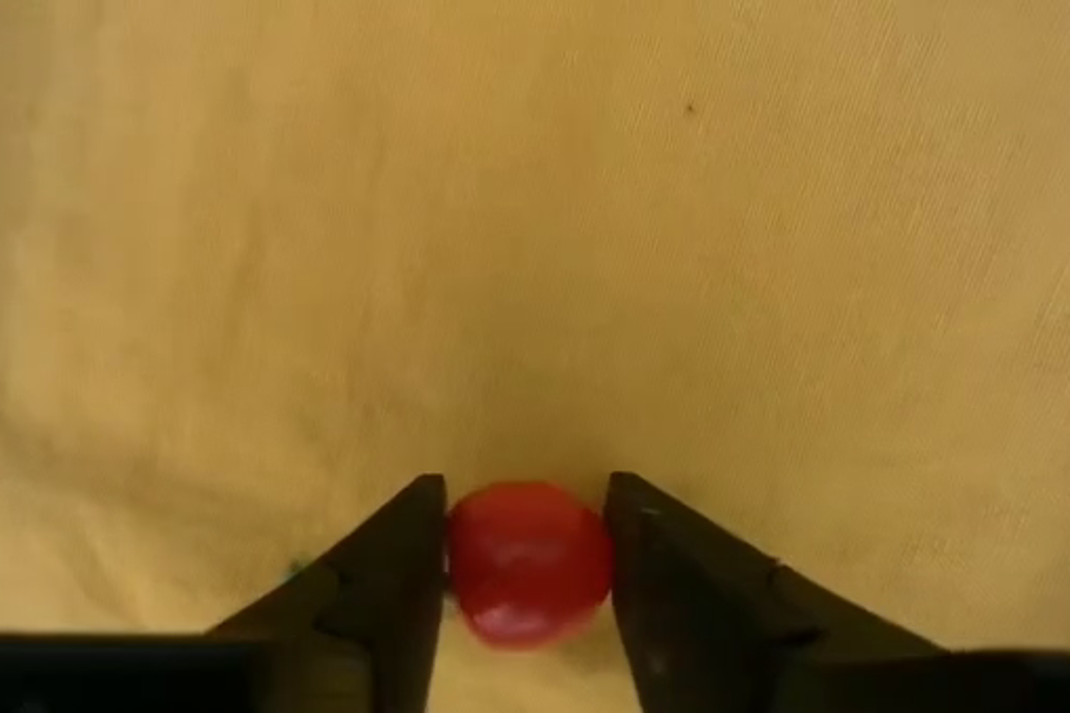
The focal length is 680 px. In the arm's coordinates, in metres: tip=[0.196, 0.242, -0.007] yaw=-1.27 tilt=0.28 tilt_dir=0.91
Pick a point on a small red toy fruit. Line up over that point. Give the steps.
Small red toy fruit: pixel (526, 562)
Going straight down, the gripper lands at: (529, 505)
Error right in the picture ≈ 0.000 m
Error up in the picture ≈ -0.004 m
Picture right, in the arm's axes = (cos(yaw), sin(yaw)) = (cos(-1.27), sin(-1.27)) = (0.296, -0.955)
Picture up, in the arm's axes = (-sin(yaw), cos(yaw)) = (0.955, 0.296)
Move = error right × picture right + error up × picture up = 0.000 × (0.296, -0.955) + (-0.004) × (0.955, 0.296) = (-0.004, -0.001) m
Target = tip + move = (0.196, 0.242) + (-0.004, -0.001) = (0.192, 0.241) m
Distance to move = √((-0.004)² + (-0.001)²) = 0.004 m
Lined up to begin with (within 0.02 m)? 0.004 < 0.02, so yes
